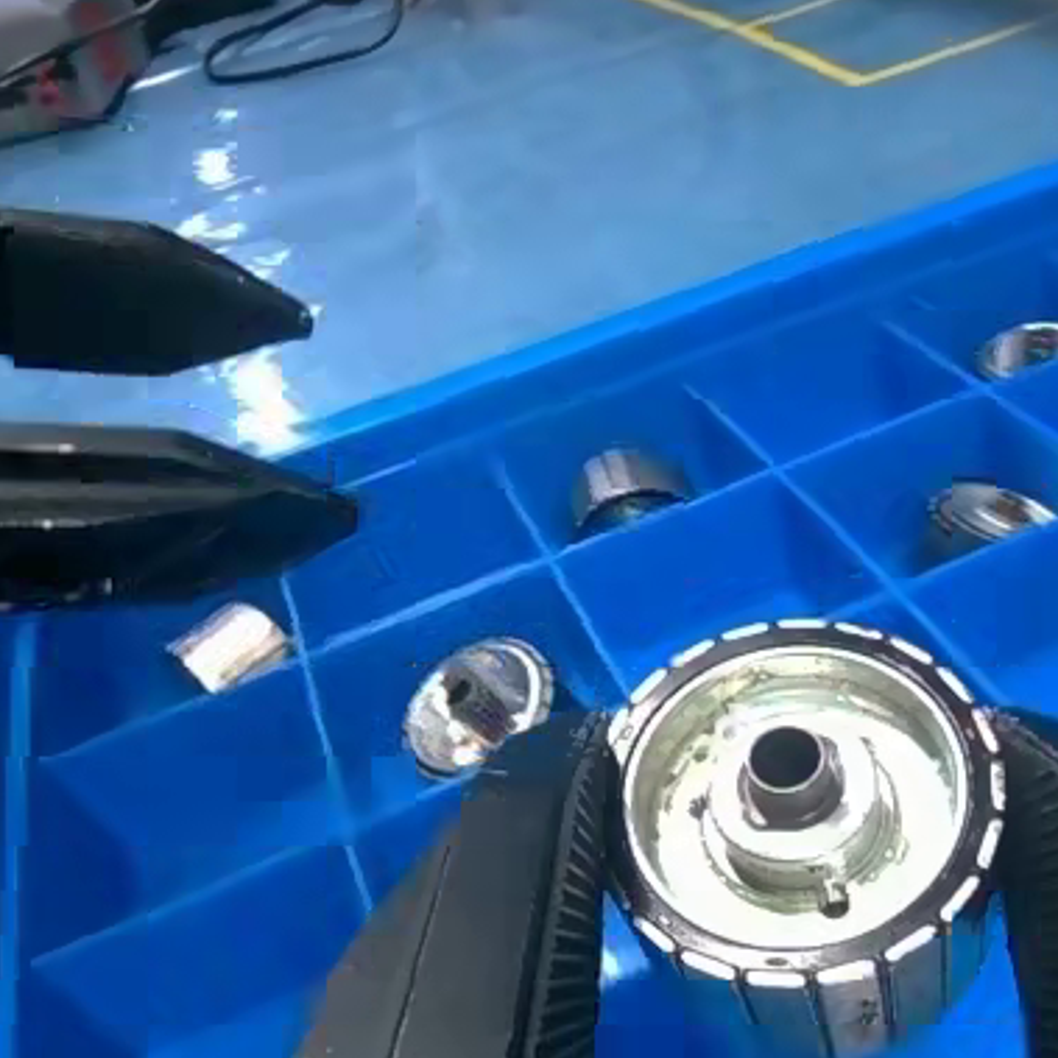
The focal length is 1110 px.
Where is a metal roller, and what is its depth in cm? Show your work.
Pixel: (810, 763)
Endpoints: (808, 621), (808, 1053)
Apparent size = 1053 - 621 = 432 px
True size: about 3.9 cm
Depth = focal length * true size / apparent size = 1110 * 3.9 / 432 = 10.0 cm
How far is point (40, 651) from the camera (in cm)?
22.2
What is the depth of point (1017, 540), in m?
0.21
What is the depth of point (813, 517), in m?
0.23
